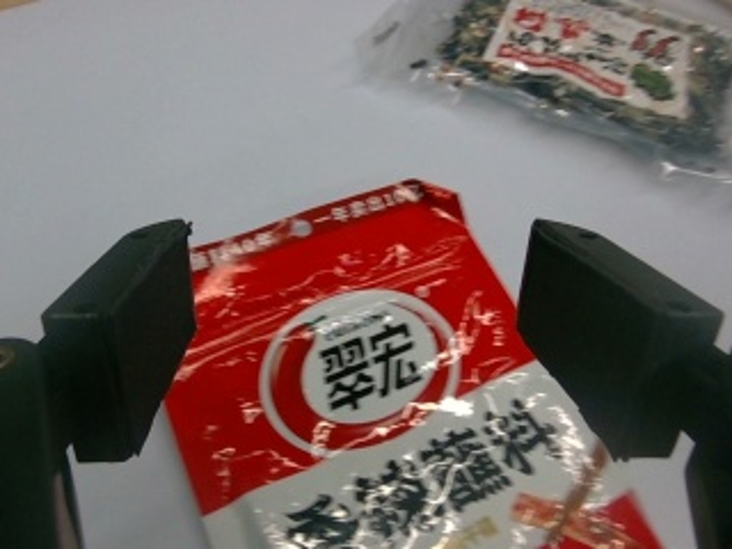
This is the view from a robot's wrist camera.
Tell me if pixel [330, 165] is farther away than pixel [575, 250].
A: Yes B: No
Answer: A
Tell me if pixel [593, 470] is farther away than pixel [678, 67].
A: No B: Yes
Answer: A
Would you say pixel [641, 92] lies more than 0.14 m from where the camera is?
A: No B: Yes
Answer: B
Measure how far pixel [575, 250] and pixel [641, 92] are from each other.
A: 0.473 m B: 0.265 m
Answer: B
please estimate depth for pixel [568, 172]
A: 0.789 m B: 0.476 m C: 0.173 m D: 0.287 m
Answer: D
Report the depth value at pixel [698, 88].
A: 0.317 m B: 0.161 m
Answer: A
